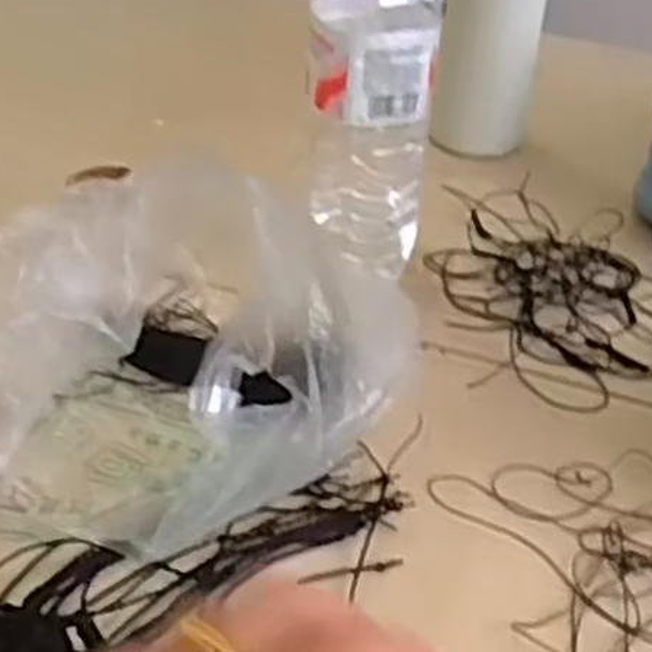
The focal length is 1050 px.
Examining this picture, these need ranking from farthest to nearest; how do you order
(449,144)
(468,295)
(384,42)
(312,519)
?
(449,144) > (468,295) > (384,42) > (312,519)

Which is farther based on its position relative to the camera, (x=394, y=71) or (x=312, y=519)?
(x=394, y=71)

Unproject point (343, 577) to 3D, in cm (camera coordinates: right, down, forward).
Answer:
(0.8, 10.8, 44.5)

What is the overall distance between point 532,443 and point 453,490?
0.056 meters

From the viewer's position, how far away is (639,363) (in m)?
0.582

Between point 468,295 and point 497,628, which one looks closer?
point 497,628

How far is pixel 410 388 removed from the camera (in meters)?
0.546

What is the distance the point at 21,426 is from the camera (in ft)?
1.600

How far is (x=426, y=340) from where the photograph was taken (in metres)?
0.591

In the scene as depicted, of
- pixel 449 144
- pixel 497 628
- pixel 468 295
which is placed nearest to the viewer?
pixel 497 628

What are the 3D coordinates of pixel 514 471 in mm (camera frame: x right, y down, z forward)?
(92, 71, 508)

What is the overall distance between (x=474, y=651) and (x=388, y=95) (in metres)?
0.295

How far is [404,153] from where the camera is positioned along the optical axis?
611 mm

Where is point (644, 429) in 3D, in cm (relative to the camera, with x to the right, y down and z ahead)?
(16.2, 5.3, 53.3)

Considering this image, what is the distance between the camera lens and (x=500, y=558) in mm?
459

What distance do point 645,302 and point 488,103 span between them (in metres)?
0.212

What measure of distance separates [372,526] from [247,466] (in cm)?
7.6

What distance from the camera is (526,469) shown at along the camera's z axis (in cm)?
51.0

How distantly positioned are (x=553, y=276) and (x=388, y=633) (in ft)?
1.367

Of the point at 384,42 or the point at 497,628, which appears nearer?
the point at 497,628

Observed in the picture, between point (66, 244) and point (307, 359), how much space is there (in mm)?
168

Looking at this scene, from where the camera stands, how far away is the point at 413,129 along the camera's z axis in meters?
0.598

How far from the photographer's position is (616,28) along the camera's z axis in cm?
177.8
